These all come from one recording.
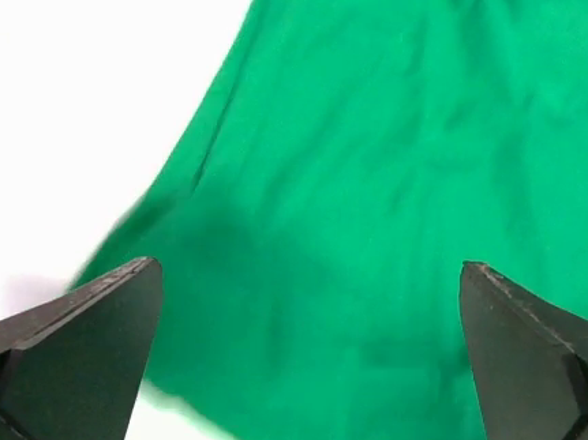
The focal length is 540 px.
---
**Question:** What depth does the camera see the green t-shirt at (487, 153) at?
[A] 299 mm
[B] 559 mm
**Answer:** A

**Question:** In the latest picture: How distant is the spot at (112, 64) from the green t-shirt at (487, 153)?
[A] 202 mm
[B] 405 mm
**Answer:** A

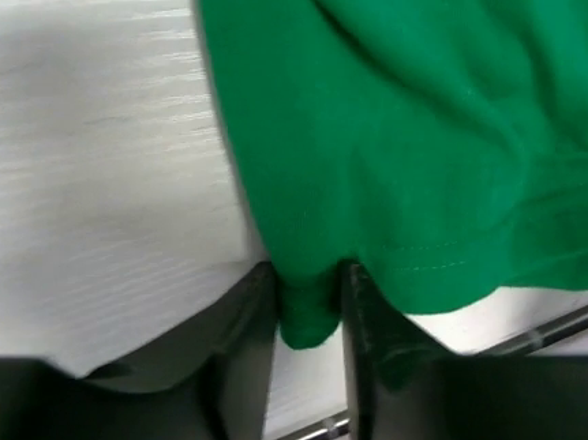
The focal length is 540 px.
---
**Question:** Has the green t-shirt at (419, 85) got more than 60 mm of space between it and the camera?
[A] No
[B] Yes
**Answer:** B

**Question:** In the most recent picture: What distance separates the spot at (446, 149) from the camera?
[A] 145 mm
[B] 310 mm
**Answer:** A

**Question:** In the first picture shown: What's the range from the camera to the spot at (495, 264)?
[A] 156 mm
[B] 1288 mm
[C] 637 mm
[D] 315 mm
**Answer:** D

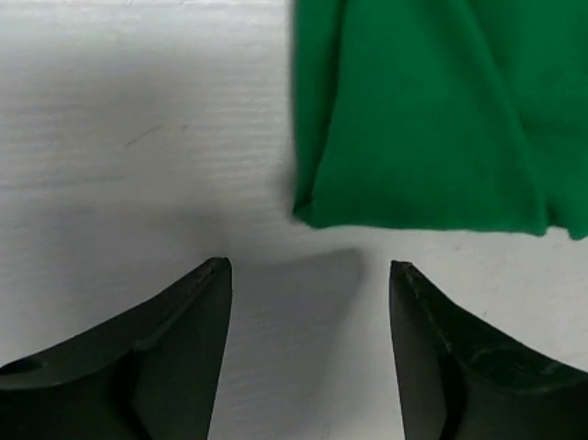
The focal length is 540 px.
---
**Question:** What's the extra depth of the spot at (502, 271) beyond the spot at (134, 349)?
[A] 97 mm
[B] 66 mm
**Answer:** A

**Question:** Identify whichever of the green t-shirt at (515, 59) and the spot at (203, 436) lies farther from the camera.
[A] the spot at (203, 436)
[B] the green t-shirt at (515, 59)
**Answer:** B

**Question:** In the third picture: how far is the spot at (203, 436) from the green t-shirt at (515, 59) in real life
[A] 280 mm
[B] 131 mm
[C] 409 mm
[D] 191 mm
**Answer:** B

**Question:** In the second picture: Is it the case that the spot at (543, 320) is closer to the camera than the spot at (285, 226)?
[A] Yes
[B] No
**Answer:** B

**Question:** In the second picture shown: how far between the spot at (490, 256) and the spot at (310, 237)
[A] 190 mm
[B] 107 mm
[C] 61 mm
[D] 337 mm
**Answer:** C

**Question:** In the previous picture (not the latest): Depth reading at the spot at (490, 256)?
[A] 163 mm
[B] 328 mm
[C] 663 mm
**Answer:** A

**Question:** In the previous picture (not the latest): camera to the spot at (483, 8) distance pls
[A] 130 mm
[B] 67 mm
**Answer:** A

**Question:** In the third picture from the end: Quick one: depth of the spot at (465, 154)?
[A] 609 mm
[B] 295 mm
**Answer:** B

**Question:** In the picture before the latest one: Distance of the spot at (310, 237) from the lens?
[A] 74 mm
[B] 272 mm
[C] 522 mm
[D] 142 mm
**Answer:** D

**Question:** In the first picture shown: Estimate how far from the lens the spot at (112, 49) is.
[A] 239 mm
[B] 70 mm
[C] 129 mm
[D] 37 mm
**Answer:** A

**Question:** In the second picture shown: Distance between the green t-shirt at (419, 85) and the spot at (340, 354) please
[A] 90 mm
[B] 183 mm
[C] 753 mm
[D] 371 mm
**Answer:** A

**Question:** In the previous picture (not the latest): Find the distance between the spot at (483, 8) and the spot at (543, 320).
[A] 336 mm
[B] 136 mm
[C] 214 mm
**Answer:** B

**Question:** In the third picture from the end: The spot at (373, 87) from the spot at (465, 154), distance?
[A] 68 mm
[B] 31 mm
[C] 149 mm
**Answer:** A

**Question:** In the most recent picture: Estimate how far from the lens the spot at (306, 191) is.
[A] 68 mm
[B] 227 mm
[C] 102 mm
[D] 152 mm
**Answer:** D

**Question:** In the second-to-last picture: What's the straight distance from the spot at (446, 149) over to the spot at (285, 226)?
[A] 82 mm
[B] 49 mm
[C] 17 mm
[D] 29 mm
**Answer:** B

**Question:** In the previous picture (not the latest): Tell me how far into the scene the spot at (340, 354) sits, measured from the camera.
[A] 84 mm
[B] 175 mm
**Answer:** B

